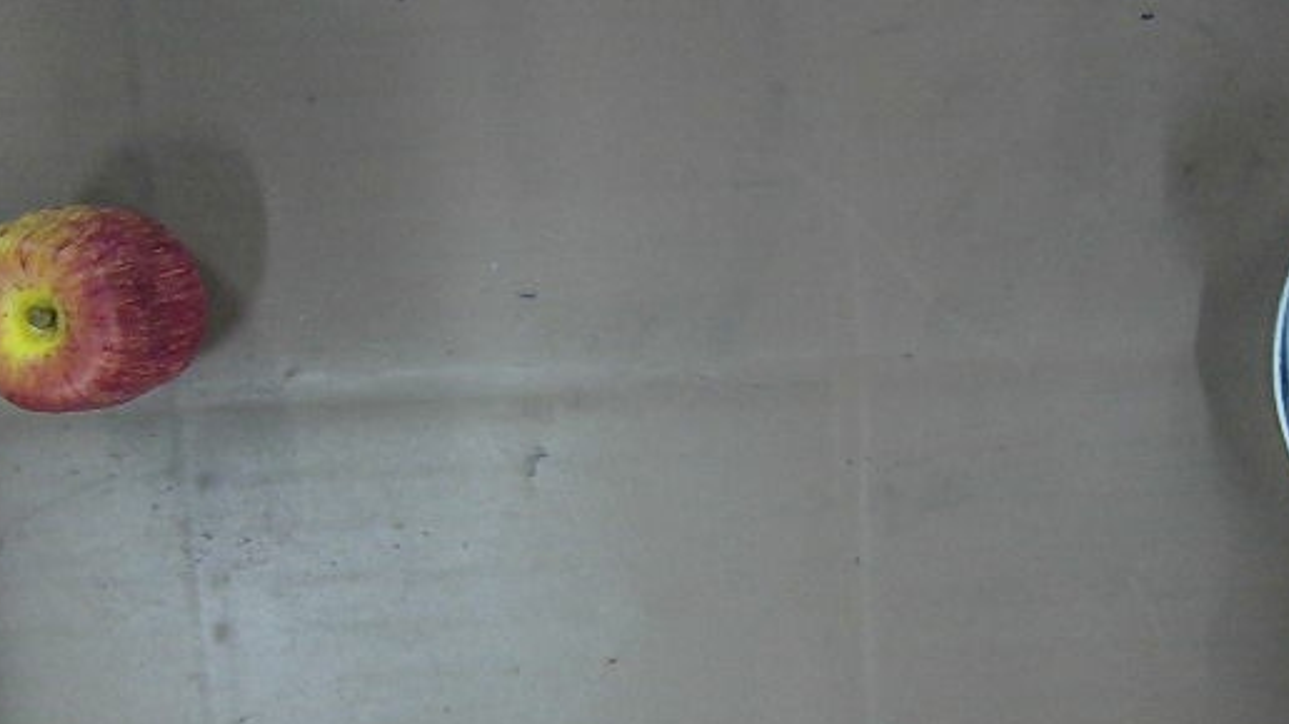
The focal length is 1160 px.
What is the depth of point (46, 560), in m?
0.435
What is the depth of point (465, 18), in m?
0.402
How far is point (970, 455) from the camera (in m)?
0.421
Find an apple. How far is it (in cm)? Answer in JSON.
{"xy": [83, 303], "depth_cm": 36.0}
